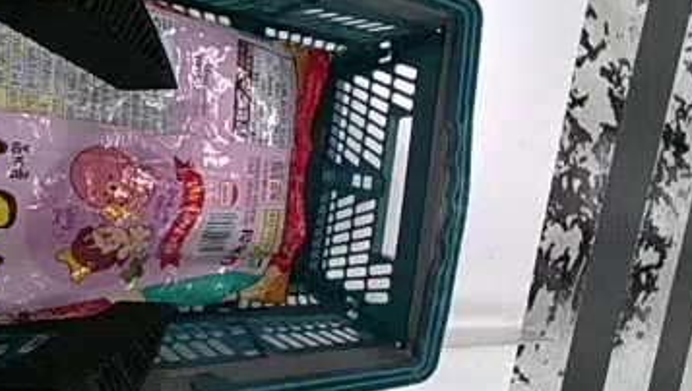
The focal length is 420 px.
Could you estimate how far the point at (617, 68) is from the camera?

about 1.78 meters

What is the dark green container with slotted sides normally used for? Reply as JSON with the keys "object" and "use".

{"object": "basket", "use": "carrying goods"}

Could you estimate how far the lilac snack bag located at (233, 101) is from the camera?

about 0.23 meters

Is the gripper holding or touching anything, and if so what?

Possibly the shiny package between its jaws

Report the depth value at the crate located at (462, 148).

about 0.21 meters

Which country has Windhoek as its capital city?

Windhoek is the capital of Namibia.

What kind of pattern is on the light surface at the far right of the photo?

Irregular black blotches and dark stripes

